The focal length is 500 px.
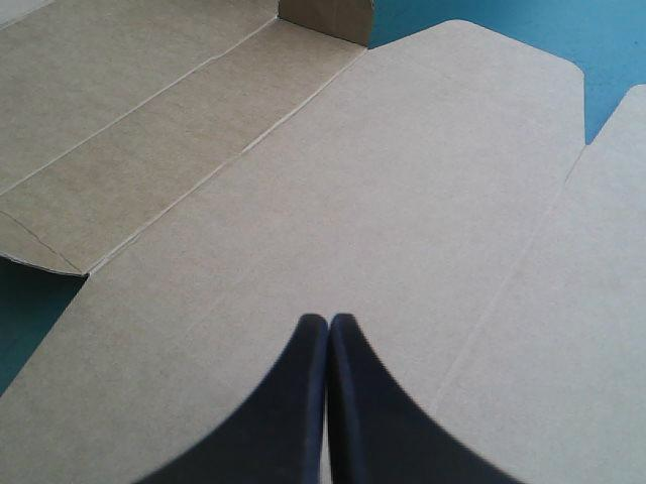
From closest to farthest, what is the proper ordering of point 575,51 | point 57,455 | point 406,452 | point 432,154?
point 406,452, point 57,455, point 432,154, point 575,51

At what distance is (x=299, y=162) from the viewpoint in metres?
0.340

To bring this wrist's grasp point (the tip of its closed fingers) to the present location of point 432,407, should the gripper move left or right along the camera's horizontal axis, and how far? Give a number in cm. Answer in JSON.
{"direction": "right", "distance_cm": 5.1}

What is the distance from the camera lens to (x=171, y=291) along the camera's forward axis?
277 mm

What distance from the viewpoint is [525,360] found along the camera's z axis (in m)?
0.255

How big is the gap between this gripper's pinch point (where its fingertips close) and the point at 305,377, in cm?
3.4

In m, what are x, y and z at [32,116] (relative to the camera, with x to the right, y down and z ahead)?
(-0.211, -0.075, 0.369)

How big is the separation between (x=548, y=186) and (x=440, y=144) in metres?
0.076

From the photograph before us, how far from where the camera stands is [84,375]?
0.247 metres

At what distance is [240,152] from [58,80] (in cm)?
17.2

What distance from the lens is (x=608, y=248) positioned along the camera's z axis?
0.300 meters

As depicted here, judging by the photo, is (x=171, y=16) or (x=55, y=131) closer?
(x=55, y=131)

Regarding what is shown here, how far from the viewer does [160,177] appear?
331mm

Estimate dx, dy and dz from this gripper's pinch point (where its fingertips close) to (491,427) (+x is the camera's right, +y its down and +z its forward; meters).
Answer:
(0.078, 0.065, 0.112)

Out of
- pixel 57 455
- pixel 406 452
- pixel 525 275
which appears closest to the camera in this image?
pixel 406 452

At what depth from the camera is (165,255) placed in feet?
0.956

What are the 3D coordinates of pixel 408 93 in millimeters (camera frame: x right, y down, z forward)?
(68, -98, 391)

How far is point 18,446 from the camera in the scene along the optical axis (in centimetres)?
22.6

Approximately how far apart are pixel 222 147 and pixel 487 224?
0.605 ft

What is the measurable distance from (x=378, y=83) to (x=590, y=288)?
0.216 meters

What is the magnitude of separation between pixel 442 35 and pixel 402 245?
237 mm

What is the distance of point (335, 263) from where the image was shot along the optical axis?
0.289 m

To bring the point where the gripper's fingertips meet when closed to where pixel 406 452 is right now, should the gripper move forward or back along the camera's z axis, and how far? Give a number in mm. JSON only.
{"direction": "back", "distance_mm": 56}

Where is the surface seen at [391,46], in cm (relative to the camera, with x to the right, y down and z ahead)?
(6.0, -14.8, 43.0)

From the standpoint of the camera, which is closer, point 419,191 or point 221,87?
point 419,191

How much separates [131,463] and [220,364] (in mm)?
56

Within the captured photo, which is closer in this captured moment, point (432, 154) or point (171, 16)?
point (432, 154)
